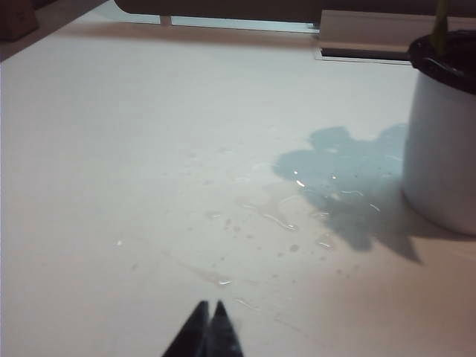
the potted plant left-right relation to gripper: right
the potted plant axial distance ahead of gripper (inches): 6.3
